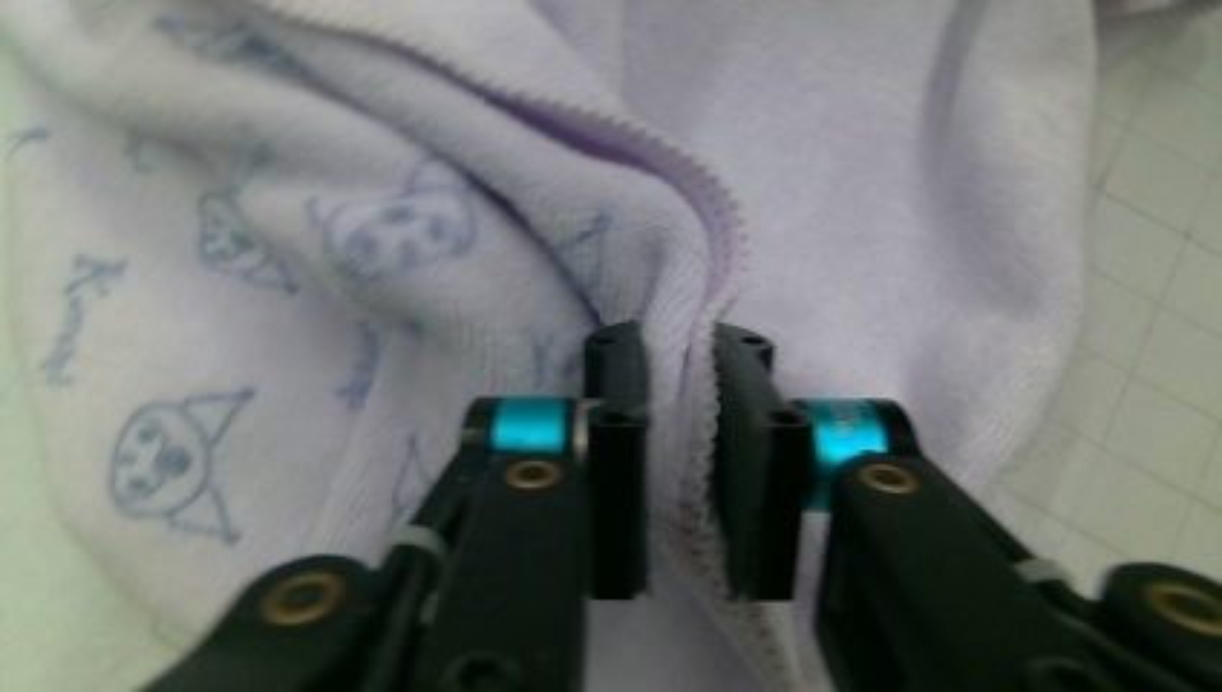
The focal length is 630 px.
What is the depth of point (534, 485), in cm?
7.1
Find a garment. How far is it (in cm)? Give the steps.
Position in the image: (433, 229)
Endpoints: (21, 344), (1070, 344)
Size in pixels = 1070 - 21 = 1049 px
Actual size ≈ 20.3 cm
Distance = focal length × actual size / size in pixels = 630 × 20.3 / 1049 = 12.2 cm
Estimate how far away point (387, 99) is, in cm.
12.3
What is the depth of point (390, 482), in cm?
11.6
